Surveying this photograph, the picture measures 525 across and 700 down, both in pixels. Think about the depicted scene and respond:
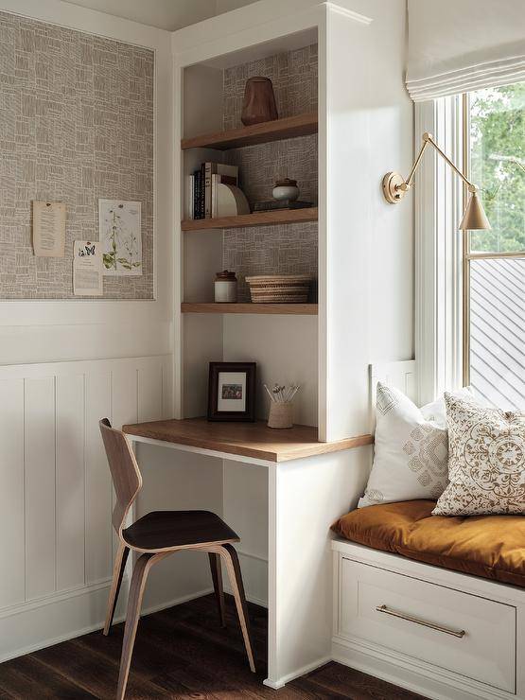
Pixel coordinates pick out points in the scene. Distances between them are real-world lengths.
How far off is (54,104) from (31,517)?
1.54 m

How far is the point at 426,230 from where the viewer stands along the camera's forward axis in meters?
3.14

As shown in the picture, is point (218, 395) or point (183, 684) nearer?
point (183, 684)

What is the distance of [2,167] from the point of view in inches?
111

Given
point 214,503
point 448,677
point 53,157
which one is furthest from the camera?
point 214,503

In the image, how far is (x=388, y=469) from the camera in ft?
9.40

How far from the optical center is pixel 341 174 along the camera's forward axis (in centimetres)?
282

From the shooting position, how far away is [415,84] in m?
3.08

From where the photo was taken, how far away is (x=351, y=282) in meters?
2.88

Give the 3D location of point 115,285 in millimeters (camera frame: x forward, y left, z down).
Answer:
(3160, 588, -260)

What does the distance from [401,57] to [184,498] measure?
202 centimetres

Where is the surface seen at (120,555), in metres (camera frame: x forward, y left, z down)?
(2.91, 0.52, 0.76)

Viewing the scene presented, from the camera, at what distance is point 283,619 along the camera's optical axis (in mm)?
2633

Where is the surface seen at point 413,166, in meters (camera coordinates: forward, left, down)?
(2.99, -0.57, -0.69)

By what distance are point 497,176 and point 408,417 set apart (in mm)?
983

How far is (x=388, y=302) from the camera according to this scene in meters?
3.07

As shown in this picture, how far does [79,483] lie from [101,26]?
1784 mm

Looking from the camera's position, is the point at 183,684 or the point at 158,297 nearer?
the point at 183,684

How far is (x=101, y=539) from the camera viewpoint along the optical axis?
10.3 feet

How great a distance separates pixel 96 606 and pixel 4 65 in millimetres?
2068

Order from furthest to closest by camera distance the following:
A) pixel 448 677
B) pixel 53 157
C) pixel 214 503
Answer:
1. pixel 214 503
2. pixel 53 157
3. pixel 448 677

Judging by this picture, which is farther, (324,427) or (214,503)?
(214,503)

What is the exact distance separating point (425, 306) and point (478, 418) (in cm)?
62
